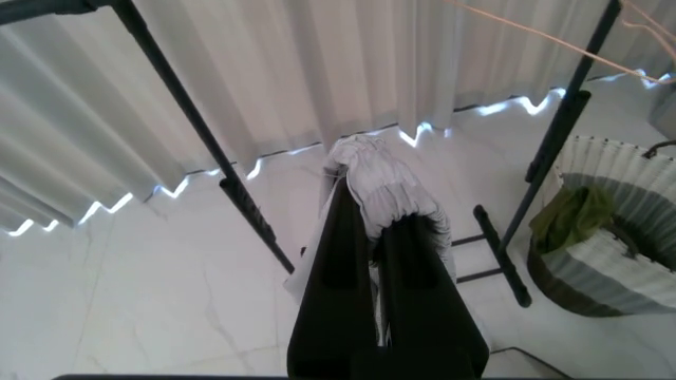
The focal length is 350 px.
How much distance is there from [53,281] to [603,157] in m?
2.167

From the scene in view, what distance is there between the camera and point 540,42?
4.566 ft

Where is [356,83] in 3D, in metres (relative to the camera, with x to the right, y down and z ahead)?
(0.078, -0.458, 1.455)

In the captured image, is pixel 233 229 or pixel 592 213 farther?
pixel 233 229

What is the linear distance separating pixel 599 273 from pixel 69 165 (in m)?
1.959

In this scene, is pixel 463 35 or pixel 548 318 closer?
pixel 548 318

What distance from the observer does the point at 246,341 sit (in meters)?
1.236

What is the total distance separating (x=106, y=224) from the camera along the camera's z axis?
1.641m

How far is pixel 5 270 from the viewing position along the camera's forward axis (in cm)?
158.3

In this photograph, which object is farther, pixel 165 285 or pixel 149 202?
pixel 149 202

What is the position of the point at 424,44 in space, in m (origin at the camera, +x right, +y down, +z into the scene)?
(0.327, -0.559, 1.299)

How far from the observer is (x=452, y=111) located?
168.7 centimetres

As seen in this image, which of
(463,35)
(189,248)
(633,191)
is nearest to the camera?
(633,191)

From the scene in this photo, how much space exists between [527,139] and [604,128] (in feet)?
1.089

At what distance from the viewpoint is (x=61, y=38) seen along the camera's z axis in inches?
43.50

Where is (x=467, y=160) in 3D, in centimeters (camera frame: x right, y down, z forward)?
(57.7, -13.7, 152.9)

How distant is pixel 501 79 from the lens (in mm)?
1550

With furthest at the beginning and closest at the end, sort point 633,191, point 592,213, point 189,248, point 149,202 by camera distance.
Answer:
point 149,202, point 189,248, point 633,191, point 592,213

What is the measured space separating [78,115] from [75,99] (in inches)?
3.27

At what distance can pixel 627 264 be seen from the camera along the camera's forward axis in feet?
2.605

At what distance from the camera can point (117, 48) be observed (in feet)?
3.750

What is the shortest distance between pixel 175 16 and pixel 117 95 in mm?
446

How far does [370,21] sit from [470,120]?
731 millimetres
